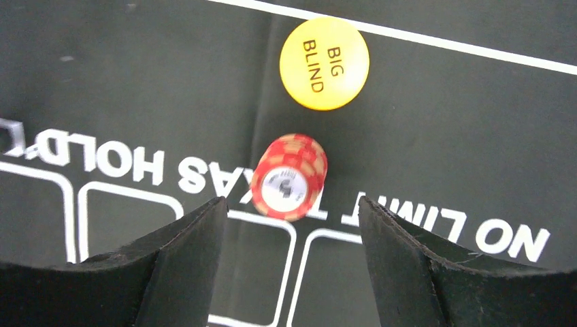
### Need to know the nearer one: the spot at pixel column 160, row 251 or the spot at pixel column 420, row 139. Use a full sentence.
Comparing the spot at pixel column 160, row 251 and the spot at pixel column 420, row 139, the smaller distance from the camera belongs to the spot at pixel column 160, row 251.

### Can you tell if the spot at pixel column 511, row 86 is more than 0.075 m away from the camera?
yes

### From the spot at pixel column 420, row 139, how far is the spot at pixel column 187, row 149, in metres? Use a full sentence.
The vector from the spot at pixel column 420, row 139 to the spot at pixel column 187, row 149 has a length of 0.142 m.

